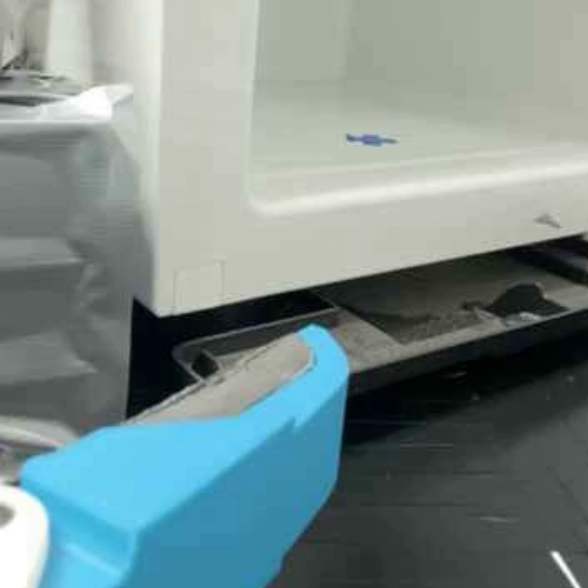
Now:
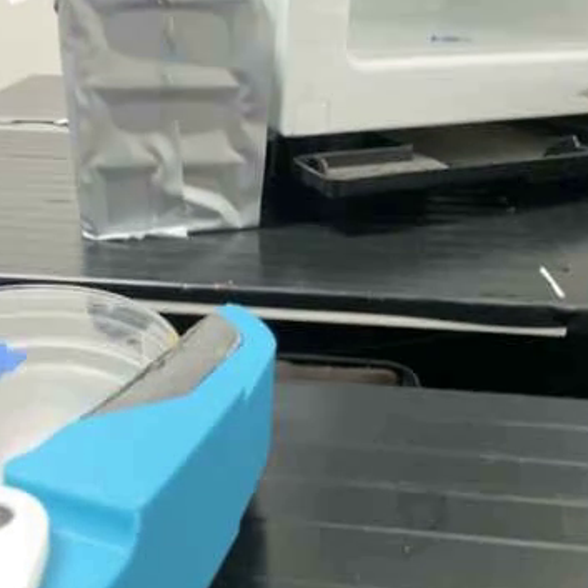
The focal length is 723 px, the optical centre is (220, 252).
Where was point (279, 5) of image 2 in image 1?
[144, 130]
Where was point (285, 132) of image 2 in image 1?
[161, 311]
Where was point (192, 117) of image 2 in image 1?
[6, 314]
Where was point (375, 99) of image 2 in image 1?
[288, 252]
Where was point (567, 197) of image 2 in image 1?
[536, 367]
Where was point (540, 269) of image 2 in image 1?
[552, 553]
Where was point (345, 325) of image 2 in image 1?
out of view
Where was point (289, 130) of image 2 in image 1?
[165, 309]
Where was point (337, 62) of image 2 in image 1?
[234, 208]
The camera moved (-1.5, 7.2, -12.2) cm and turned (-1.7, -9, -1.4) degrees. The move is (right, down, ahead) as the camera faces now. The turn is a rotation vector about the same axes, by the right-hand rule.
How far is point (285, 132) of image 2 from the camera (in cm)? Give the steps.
In image 1: (161, 311)
Lens distortion: small
Corrected for the turn = (161, 311) rotated by (1.7, 9, 1.4) degrees = (274, 289)
Parallax in y = 289 - 132 = 157 px
Pixels from centre = 289 - 252 = 37 px
Depth = (focal length * move down - pixels from centre * move ahead) / parallax = (723 * 7.2 - 37 * (-12.2)) / 157 = (5205.6 - (-451.4)) / 157 = 5657 / 157 = 36.0 cm
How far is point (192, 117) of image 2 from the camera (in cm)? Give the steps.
In image 1: (6, 314)
Lens distortion: small
Corrected for the turn = (6, 314) rotated by (1.7, 9, 1.4) degrees = (124, 287)
Parallax in y = 287 - 117 = 170 px
Pixels from centre = 287 - 252 = 35 px
Depth = (focal length * move down - pixels from centre * move ahead) / parallax = (723 * 7.2 - 35 * (-12.2)) / 170 = (5205.6 - (-427)) / 170 = 5632.6 / 170 = 33.1 cm
